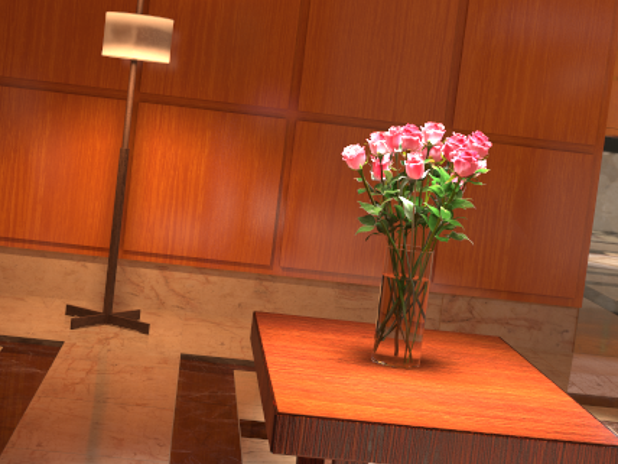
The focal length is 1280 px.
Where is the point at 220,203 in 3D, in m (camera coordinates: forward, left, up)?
(6.49, 0.45, 0.15)

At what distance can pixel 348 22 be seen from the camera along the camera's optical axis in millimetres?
6442

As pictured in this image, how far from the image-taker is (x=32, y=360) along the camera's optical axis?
508 cm

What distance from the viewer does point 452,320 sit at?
6705 millimetres

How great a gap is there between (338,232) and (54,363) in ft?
6.41

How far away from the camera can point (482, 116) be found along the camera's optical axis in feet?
21.5

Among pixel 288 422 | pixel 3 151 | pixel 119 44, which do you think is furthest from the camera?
pixel 3 151

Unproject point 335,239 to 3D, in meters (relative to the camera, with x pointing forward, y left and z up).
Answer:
(6.56, -0.14, -0.04)

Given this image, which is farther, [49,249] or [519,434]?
[49,249]

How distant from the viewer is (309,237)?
6.55m

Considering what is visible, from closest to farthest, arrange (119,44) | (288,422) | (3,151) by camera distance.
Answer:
(288,422)
(119,44)
(3,151)

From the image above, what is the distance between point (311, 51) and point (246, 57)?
0.33m

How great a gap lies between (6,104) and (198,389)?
2.18 m

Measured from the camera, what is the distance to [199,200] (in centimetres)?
648

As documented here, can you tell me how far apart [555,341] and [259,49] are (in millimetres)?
2175

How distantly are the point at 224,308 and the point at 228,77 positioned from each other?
3.90 ft

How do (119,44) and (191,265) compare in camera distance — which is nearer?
(119,44)

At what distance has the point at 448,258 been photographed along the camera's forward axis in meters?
6.62

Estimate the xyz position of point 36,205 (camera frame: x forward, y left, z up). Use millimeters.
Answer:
(6420, 1370, 131)

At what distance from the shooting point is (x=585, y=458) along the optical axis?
8.47 feet

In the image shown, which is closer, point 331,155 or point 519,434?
point 519,434

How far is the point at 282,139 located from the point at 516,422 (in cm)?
394

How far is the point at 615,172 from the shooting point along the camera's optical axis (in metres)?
6.68
